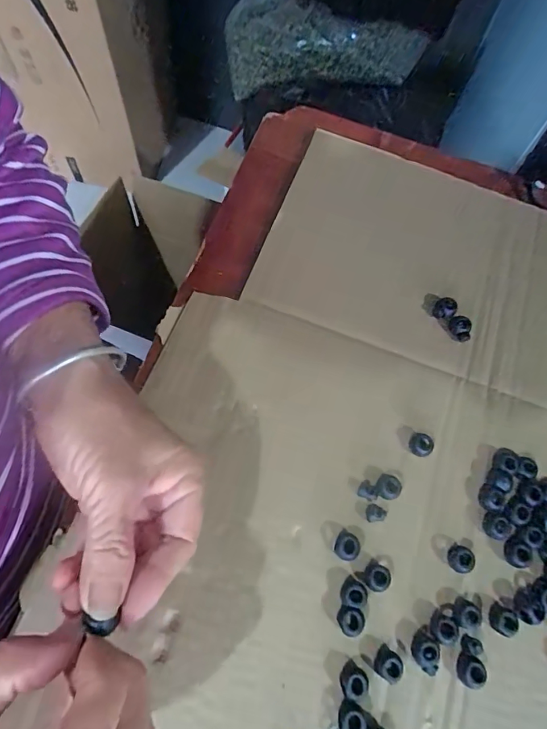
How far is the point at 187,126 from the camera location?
1070 millimetres

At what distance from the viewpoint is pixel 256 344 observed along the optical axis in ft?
1.11

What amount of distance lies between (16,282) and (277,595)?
0.23m

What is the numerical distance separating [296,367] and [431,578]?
16.0 centimetres

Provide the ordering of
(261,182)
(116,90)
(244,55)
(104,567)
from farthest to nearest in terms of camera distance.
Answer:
(116,90) > (244,55) > (261,182) > (104,567)

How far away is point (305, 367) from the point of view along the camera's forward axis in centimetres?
33.1

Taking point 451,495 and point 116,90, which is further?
point 116,90

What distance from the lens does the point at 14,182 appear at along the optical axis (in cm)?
26.3

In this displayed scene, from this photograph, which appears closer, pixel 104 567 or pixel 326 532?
pixel 104 567

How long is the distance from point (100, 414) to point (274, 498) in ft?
0.42

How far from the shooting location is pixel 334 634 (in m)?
0.26

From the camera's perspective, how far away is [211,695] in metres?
0.25

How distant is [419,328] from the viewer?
1.143 feet

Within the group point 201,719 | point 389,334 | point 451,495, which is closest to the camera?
point 201,719

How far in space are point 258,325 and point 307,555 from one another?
163mm

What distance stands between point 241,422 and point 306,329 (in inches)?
3.45

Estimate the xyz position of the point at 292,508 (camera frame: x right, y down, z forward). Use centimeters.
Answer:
(1.2, 9.1, 29.1)

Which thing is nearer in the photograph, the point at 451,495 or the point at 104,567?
the point at 104,567

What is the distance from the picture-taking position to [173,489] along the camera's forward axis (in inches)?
9.12

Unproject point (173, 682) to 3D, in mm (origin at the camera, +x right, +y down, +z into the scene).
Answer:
(-55, 173, 248)

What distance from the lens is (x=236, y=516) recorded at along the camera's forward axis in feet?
0.93

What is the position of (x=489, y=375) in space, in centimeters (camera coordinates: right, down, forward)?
(16.0, 0.8, 33.8)

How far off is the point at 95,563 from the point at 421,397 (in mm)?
232
